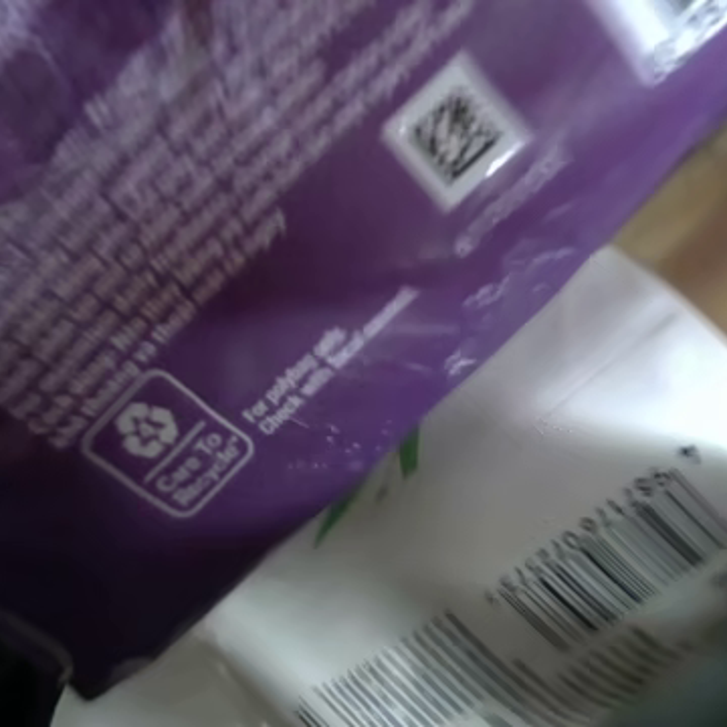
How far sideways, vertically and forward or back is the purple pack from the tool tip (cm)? 1.7 cm left; 6.0 cm up; 2.3 cm back.
